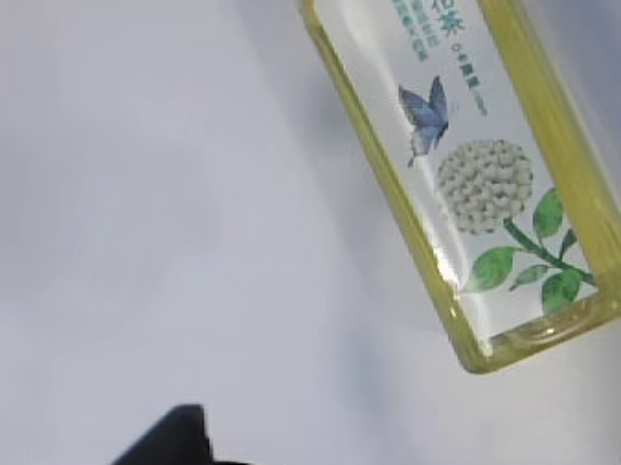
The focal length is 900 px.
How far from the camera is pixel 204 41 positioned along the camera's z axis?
1.079 ft

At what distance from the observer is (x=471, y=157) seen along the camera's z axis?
0.792ft

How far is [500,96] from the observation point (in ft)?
0.786

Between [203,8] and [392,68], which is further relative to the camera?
[203,8]

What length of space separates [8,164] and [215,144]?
0.081 m

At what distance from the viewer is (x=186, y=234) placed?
1.097 ft

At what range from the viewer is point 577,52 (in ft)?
0.956

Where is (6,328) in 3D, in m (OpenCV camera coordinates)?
(-0.113, 0.036, 0.357)

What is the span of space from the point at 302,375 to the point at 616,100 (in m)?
0.145

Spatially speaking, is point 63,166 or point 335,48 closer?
point 335,48

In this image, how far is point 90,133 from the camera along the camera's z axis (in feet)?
1.126

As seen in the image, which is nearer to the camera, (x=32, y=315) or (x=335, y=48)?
(x=335, y=48)

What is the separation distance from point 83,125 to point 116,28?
37 mm

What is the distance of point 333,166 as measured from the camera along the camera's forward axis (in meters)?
0.317

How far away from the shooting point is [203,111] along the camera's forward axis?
33.0cm

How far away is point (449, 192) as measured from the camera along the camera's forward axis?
24.4 centimetres

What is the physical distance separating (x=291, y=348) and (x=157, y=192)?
0.246 ft

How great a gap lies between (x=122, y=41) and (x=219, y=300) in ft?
0.328

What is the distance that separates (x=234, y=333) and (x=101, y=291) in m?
0.053

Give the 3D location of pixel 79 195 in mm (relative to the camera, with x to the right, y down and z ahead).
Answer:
(-84, -13, 346)

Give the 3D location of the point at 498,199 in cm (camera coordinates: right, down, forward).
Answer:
(5.1, -0.9, 24.0)
